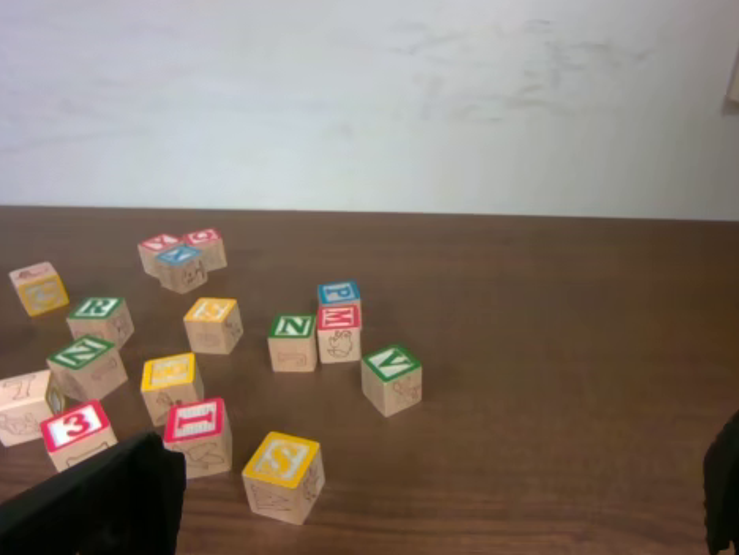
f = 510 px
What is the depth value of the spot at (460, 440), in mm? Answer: 313 mm
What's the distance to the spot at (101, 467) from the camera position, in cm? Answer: 7.8 cm
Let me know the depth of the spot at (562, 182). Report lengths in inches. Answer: 23.1 in
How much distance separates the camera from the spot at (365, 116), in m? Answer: 0.574 m
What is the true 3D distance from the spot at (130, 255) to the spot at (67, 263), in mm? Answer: 58 mm
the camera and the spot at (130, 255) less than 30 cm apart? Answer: no
